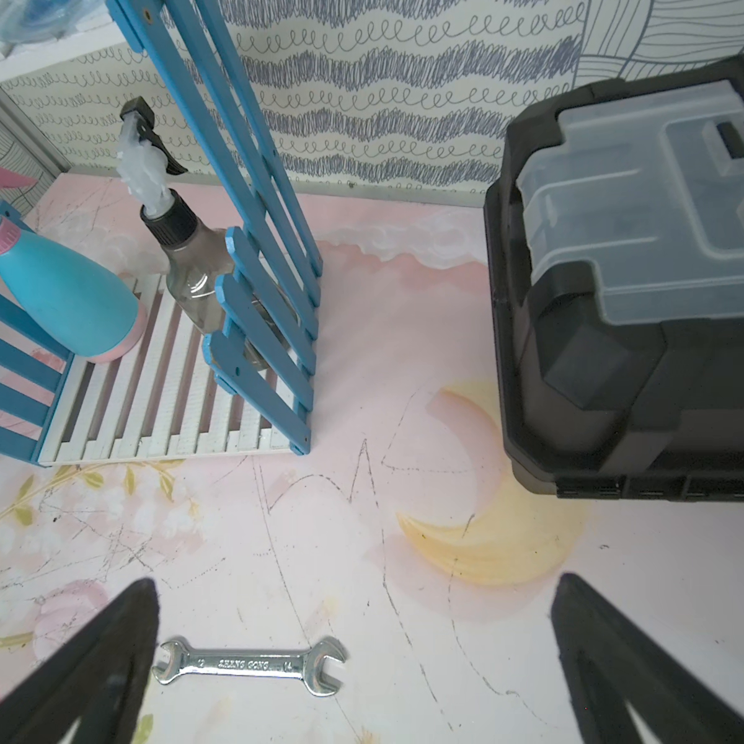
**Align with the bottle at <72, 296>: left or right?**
left

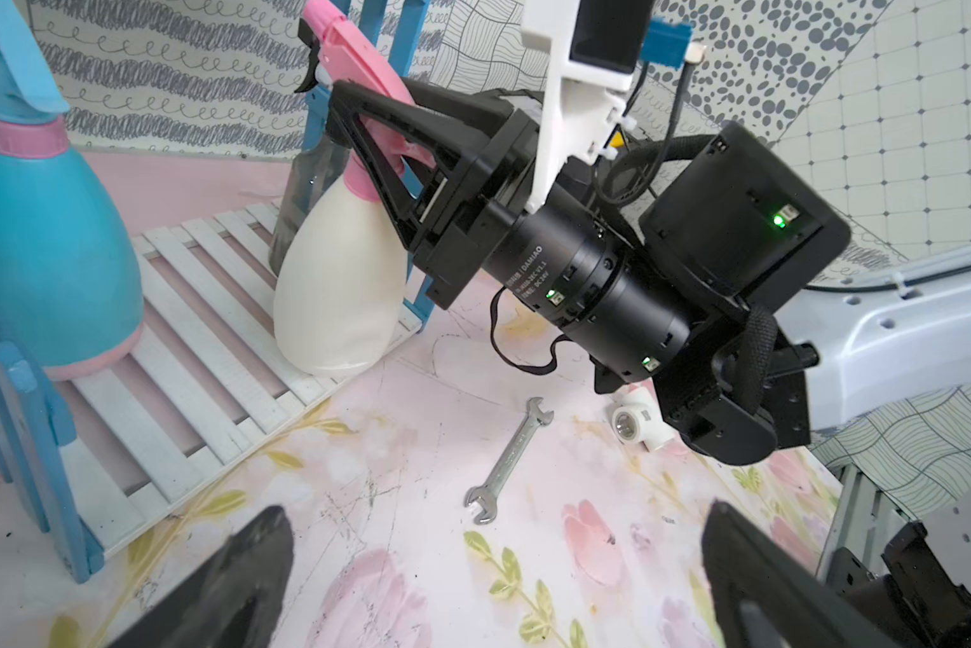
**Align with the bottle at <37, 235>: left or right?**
left

